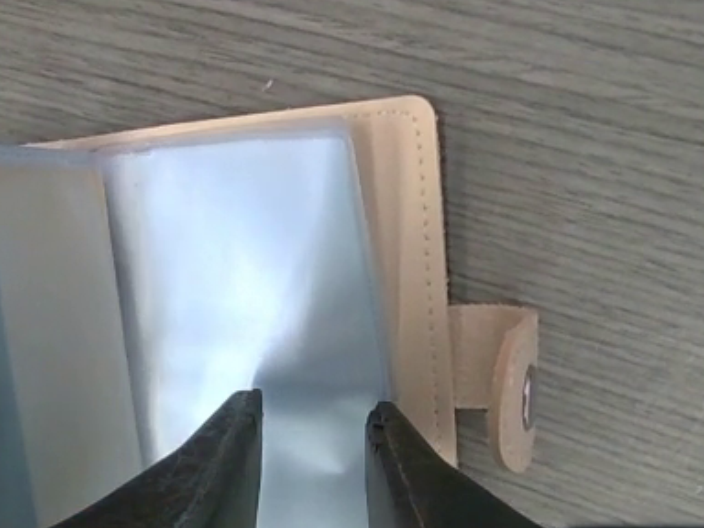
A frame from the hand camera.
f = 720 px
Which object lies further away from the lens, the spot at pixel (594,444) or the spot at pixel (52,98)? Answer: the spot at pixel (52,98)
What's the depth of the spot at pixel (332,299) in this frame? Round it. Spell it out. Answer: fifteen centimetres
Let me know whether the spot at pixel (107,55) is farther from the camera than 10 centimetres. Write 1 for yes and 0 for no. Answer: 1
